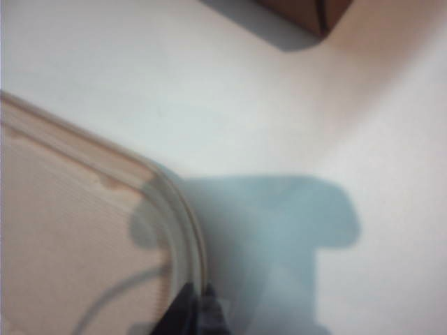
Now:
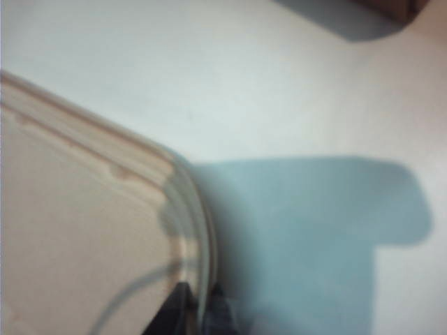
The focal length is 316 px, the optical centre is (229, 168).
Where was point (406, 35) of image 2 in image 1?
[324, 47]
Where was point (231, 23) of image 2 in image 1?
[188, 35]
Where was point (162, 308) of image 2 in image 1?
on the gripper
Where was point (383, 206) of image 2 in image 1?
[310, 181]
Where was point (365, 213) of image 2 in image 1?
[298, 187]
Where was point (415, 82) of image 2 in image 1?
[331, 83]
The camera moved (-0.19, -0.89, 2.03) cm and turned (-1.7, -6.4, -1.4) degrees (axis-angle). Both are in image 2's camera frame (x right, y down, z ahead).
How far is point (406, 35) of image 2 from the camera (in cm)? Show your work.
Match in image 1: (324, 47)
Lens distortion: small
With the camera's turn undone = (324, 47) rotated by (1.7, 6.4, 1.4) degrees = (369, 34)
Disparity in x = 369 − 406 = -37 px
Pixels from centre = 369 − 229 = 140 px
Depth = (focal length × move right − pixels from centre × move ahead) / disparity = (316 × (-0.19) − 140 × 2.03) / (-37) = (-60.04 − 284.2) / (-37) = -344.24 / (-37) = 9.3 cm
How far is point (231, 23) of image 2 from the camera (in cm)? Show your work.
Match in image 1: (188, 35)
Lens distortion: small
With the camera's turn undone = (188, 35) rotated by (1.7, 6.4, 1.4) degrees = (227, 24)
Disparity in x = 227 − 231 = -4 px, too small to triangulate
Depth by eye ≈ 11.5 cm
